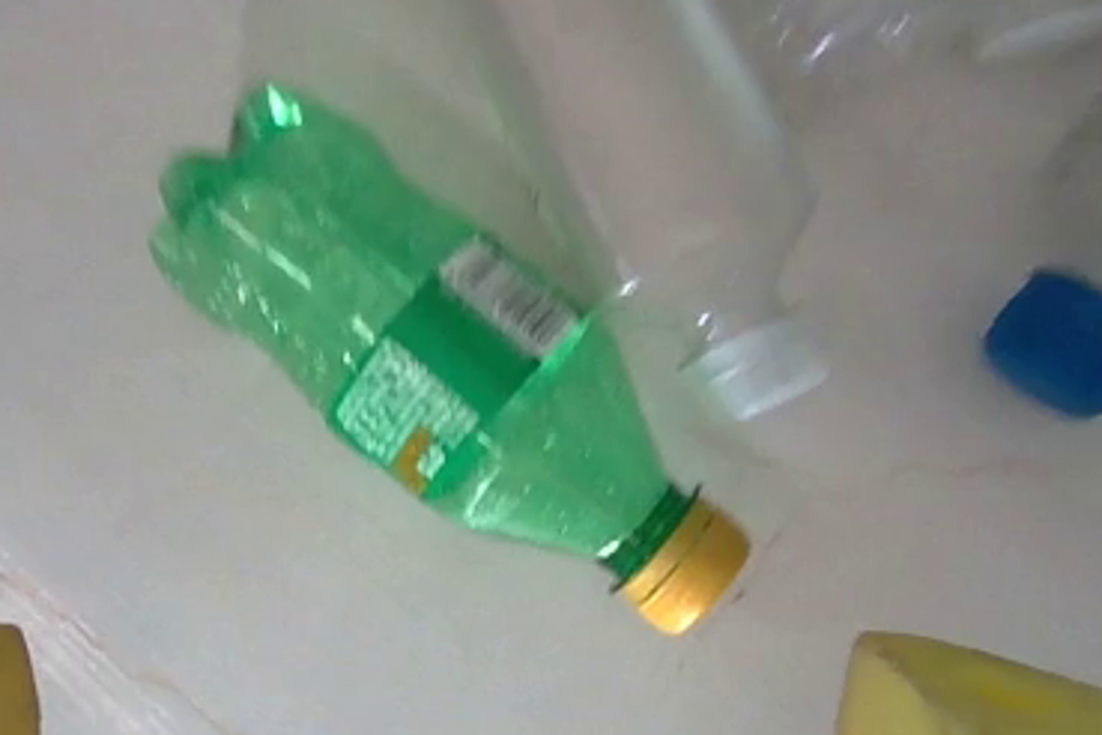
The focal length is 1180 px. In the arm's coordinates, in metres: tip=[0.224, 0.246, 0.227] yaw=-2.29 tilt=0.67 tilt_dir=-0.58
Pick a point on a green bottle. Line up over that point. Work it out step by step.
Green bottle: at (431, 357)
Going straight down, the gripper lands at: (526, 554)
Gap right in the image ≈ -0.018 m
Gap up in the image ≈ 0.045 m
Image right, in the arm's axes = (cos(yaw), sin(yaw)) = (cos(-2.29), sin(-2.29)) = (-0.659, -0.752)
Image up, in the arm's axes = (-sin(yaw), cos(yaw)) = (0.752, -0.659)
Move = gap right × image right + gap up × image up = -0.018 × (-0.659, -0.752) + 0.045 × (0.752, -0.659) = (0.046, -0.016) m
Goal = tip + move = (0.224, 0.246) + (0.046, -0.016) = (0.270, 0.230) m
Distance to move = √(0.046² + (-0.016)²) = 0.049 m
Lined up to begin with (within 0.02 m)? 0.049 ≥ 0.02, so no
